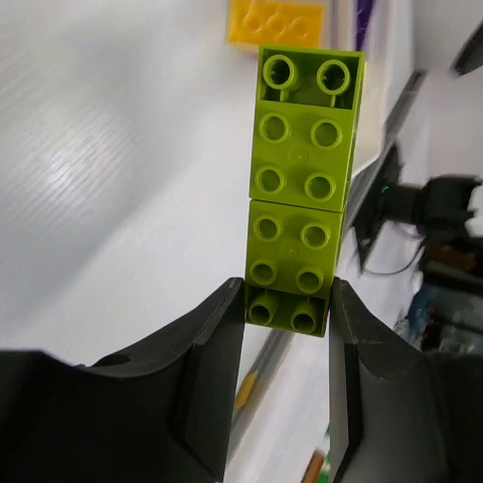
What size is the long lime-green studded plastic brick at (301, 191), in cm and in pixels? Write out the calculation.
Physical size ≈ 9.2 cm
Opposite edges: (291, 330), (312, 49)
Size in pixels = sqrt((312 - 291)^2 + (330 - 49)^2) = 282 px
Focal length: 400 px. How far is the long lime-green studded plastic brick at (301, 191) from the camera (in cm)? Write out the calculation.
Distance = focal length * physical size / size in pixels = 400 * 9.2 / 282 = 13.0 cm
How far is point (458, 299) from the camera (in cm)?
448.6
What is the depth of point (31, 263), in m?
0.19
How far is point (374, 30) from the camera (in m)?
0.36
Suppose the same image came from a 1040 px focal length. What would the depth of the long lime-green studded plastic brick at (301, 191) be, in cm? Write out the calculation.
Distance = focal length * physical size / size in pixels = 1040 * 9.2 / 282 = 33.9 cm
